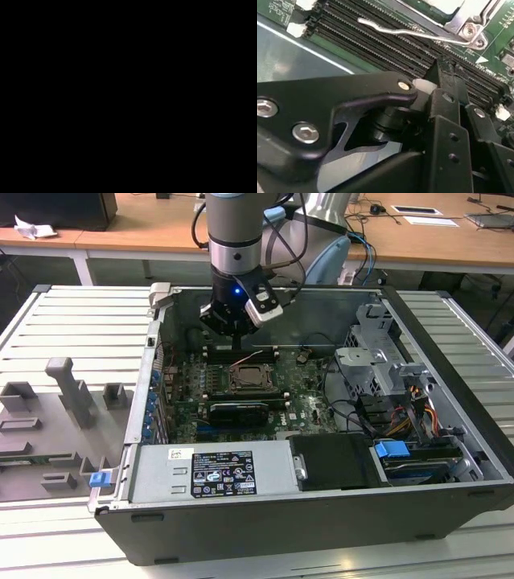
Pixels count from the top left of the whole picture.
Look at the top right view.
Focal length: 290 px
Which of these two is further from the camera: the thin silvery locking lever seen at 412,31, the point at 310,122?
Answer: The more distant is the thin silvery locking lever seen at 412,31.
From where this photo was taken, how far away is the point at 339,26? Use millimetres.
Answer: Approximately 196 millimetres.
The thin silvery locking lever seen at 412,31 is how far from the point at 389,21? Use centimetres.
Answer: My estimate is 1.6 centimetres.
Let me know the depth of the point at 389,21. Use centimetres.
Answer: Its depth is about 18.8 centimetres.
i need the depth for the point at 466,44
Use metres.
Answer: Roughly 0.183 metres from the viewpoint.
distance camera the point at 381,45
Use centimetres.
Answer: Roughly 19.9 centimetres from the viewpoint.
